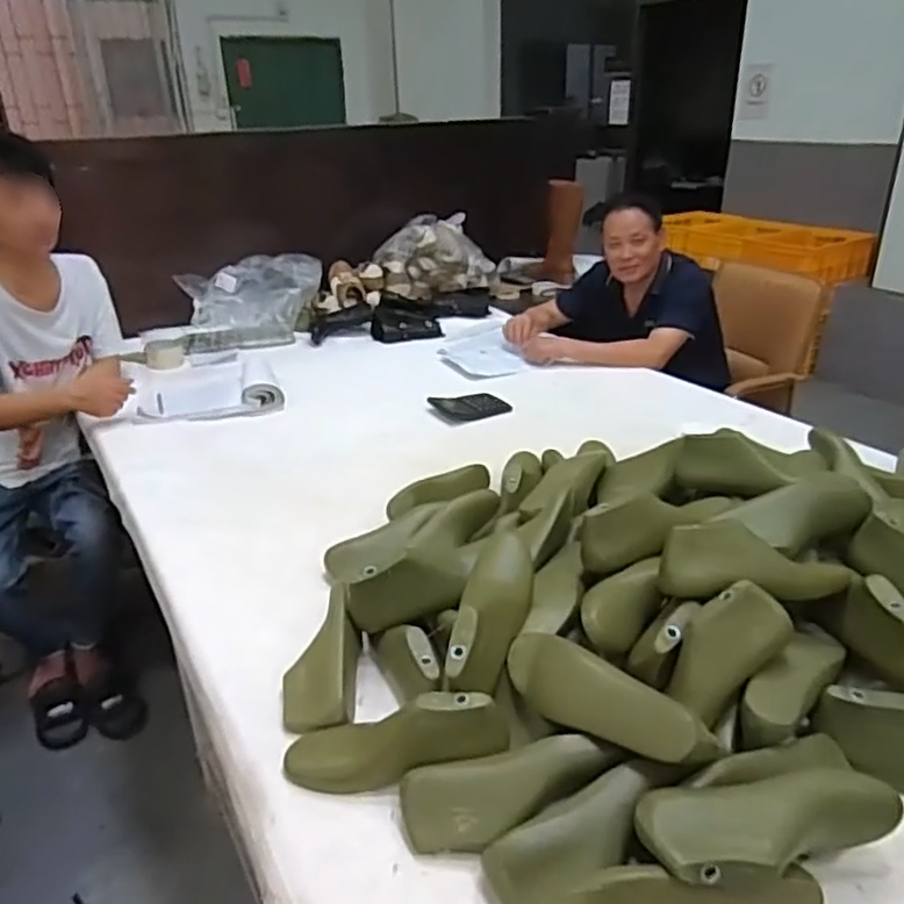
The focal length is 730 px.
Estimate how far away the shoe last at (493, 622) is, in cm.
85.8
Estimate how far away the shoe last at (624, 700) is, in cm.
75.4
